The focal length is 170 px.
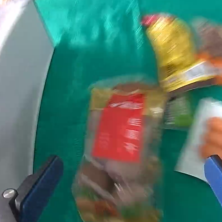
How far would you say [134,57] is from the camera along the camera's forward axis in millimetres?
219

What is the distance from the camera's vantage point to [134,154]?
0.12 m

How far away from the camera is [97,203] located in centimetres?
11.6

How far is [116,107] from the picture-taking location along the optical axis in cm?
14.5

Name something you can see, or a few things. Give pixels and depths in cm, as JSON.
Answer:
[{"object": "pale box wall", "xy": [1, 94], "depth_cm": 13.4}, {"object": "red-labelled bag", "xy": [122, 150], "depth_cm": 12.3}]

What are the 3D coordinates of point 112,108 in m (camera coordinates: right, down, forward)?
(0.001, -0.002, 0.145)

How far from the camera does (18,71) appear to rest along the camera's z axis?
0.527 ft

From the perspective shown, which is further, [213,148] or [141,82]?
[141,82]

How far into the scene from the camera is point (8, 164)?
0.446ft

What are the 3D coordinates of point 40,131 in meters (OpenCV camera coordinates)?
(-0.087, 0.025, 0.195)

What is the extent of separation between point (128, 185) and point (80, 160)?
0.258 feet

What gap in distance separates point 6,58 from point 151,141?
15.3 cm

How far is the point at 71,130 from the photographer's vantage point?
191mm

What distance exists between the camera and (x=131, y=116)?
137 millimetres

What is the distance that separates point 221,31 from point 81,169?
26.2 cm

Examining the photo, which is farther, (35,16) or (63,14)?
(63,14)

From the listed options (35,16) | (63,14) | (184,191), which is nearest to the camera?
(184,191)

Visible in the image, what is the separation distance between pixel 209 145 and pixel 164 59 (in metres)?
0.12
